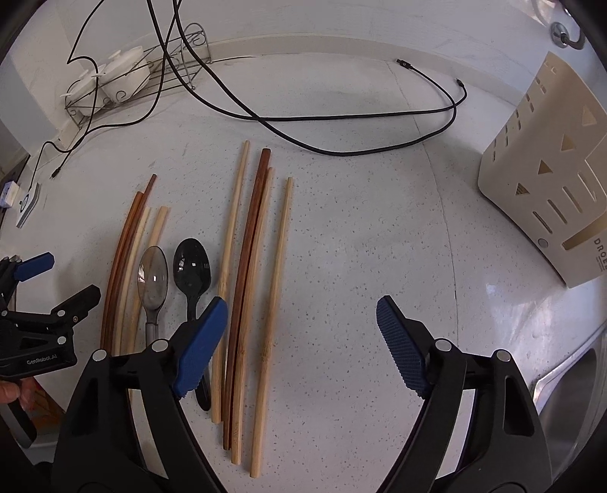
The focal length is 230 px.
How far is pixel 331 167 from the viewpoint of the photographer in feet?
0.65

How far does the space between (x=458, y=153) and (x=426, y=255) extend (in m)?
0.14

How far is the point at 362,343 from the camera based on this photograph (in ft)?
0.47

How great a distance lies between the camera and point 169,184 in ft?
0.65

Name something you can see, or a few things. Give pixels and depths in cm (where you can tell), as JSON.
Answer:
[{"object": "chopsticks", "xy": [273, 303], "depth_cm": 15.2}, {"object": "cream utensil holder", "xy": [549, 182]}]

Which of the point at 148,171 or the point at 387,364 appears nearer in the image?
the point at 387,364

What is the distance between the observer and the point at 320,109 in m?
0.23

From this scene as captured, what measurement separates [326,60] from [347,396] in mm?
410

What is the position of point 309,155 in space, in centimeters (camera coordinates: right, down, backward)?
(0.7, -7.6, -20.2)

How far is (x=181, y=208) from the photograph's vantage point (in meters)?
0.19

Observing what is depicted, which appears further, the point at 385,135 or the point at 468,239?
the point at 385,135

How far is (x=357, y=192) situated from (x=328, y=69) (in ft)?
0.72

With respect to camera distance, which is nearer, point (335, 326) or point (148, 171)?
point (335, 326)

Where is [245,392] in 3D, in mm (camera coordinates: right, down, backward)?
(-38, 104, -132)

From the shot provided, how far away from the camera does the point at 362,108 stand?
230 millimetres

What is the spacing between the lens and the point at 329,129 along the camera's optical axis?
0.22m

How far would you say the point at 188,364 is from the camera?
2.60 inches

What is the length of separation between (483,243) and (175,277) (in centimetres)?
26.1
